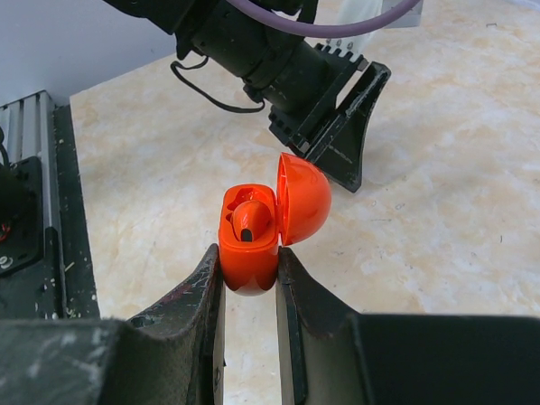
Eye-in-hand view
| point column 265, row 81 depth estimate | 28 centimeters |
| camera range to point column 317, row 267 | 33 centimeters |
| point column 16, row 61 or point column 69, row 317 in front | Point column 69, row 317 |
| point column 389, row 277 camera depth | 31 centimeters |
| point column 200, row 404 camera range | 7 centimeters |
